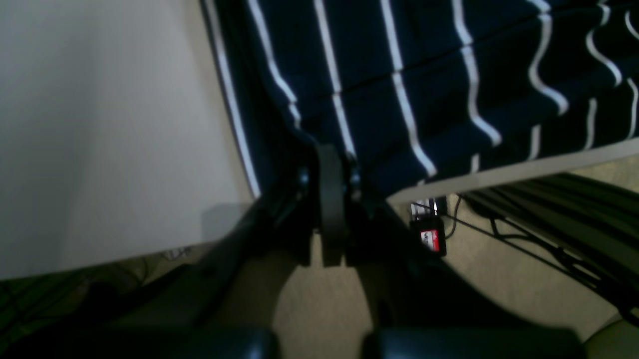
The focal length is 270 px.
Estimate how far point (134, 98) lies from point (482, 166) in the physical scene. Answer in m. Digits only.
0.177
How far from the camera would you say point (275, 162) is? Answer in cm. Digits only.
13.4
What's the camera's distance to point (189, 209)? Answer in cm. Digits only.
14.0
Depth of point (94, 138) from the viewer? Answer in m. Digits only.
0.132
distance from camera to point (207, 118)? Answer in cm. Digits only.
12.8
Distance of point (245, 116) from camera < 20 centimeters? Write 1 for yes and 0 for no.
1
